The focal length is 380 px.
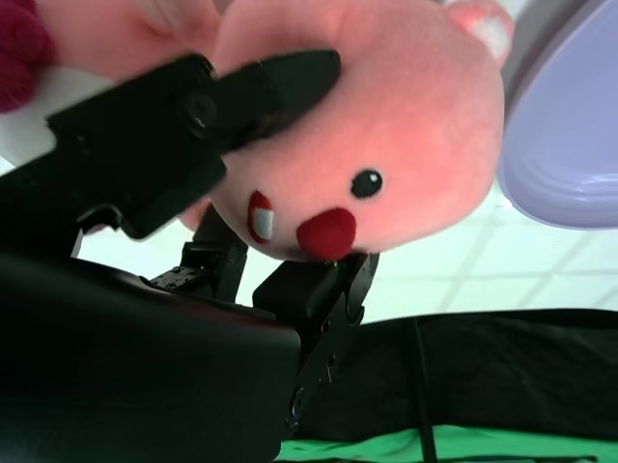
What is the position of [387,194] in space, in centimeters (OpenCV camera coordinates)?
(2.1, -1.1, 10.6)

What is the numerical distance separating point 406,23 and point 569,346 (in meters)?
0.859

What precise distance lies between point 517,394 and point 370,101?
2.596ft

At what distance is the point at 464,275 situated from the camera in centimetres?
38.8

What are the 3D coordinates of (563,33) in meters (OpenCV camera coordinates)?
(0.113, -0.090, 0.169)

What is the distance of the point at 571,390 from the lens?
0.717 meters

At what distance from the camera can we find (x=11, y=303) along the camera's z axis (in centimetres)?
4.8

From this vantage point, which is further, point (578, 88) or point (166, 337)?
point (578, 88)

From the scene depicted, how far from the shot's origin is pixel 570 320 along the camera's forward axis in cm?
77.4

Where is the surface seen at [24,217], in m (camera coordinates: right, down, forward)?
(-0.047, -0.003, 0.061)

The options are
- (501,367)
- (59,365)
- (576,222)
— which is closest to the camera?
(59,365)

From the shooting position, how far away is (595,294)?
1.390 ft

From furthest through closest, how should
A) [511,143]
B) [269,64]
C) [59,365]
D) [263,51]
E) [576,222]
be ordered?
[576,222] > [511,143] > [263,51] > [269,64] > [59,365]

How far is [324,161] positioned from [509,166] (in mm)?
186

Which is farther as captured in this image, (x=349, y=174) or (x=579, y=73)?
(x=579, y=73)

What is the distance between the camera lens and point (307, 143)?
0.330 ft

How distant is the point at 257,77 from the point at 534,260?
36.7 cm

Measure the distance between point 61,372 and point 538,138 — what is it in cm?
25.7

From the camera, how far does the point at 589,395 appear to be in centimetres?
71.3

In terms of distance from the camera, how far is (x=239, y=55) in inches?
4.11

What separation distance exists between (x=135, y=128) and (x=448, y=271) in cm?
36.0

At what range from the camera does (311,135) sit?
101mm

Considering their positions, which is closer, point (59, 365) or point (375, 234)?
point (59, 365)
